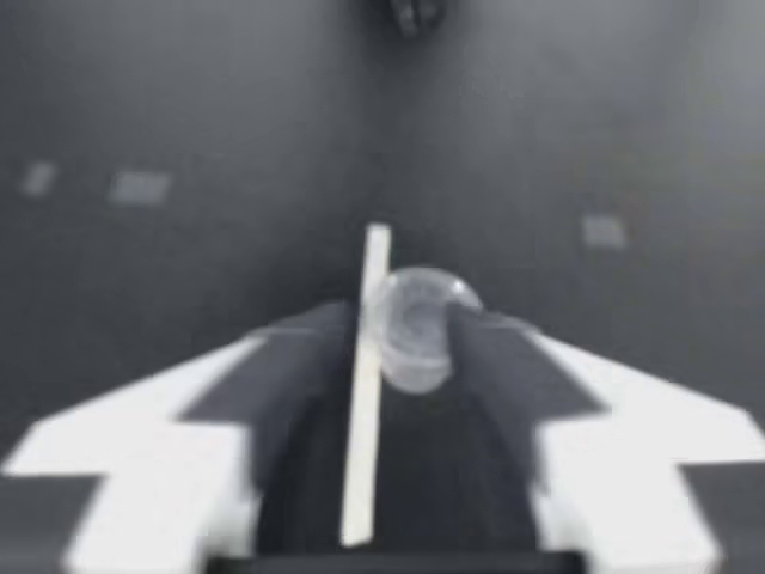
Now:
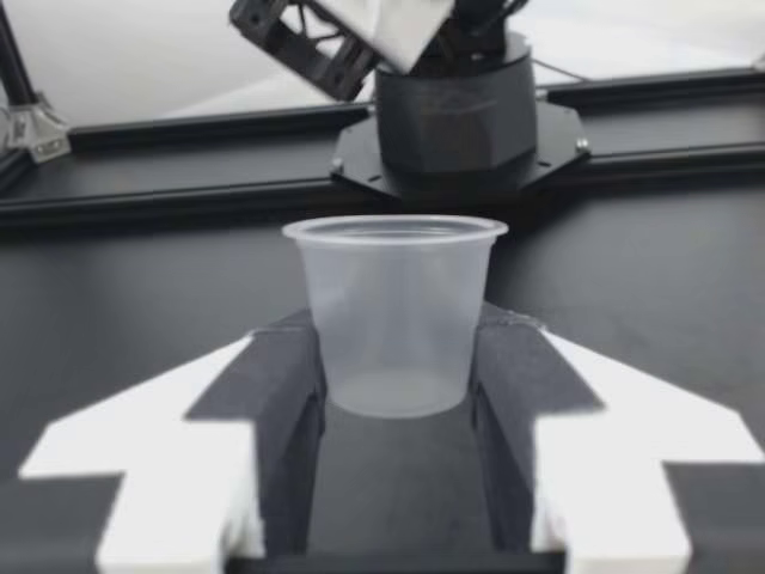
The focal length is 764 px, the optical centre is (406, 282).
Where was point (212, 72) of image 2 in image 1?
out of view
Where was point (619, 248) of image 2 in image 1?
out of view
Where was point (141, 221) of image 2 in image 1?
out of view
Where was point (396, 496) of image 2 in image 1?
[317, 161]
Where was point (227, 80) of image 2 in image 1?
out of view
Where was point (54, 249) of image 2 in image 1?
out of view
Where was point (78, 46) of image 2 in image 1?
out of view
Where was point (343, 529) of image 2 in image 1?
[265, 181]
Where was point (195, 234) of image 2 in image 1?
out of view
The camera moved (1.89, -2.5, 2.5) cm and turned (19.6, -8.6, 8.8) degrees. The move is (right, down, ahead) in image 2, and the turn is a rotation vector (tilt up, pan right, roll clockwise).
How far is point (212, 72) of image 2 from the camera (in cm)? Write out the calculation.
Match in image 1: out of view, so can't triangulate
Depth ~ 88.4 cm
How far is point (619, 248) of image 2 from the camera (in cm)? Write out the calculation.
Match in image 1: out of view, so can't triangulate
Depth ~ 49.3 cm
